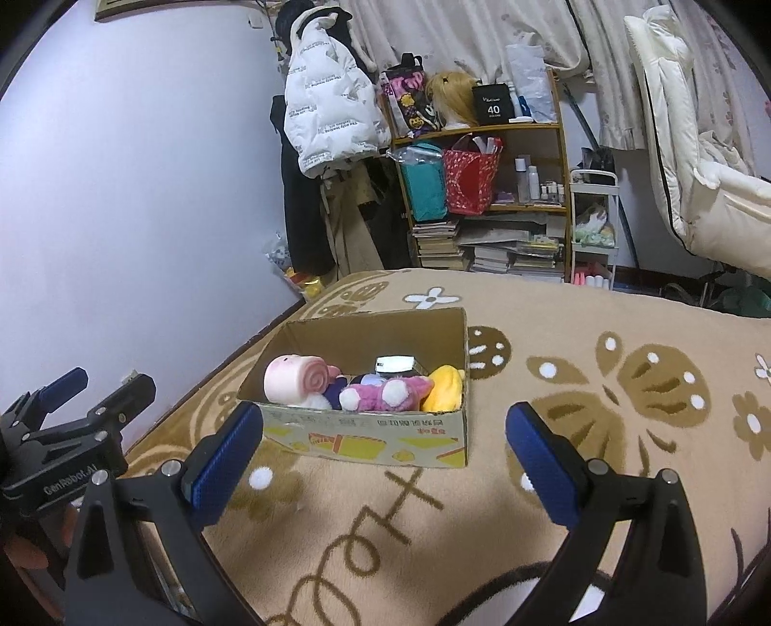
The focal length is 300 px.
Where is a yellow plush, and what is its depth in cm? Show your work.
Position in the image: (444, 390)
Edges: (431, 387), (463, 395)
Size in pixels = √((463 − 431)² + (395 − 387)²) = 33 px
Real size ≈ 3.4 cm
Depth = focal length × real size ÷ size in pixels = 300 × 3.4 ÷ 33 = 30.9 cm
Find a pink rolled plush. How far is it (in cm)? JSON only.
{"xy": [299, 381], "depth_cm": 31.3}
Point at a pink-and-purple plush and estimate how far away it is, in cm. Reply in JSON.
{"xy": [386, 393], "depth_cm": 23.3}
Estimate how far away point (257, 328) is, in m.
1.38
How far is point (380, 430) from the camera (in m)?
0.25
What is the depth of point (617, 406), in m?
0.27
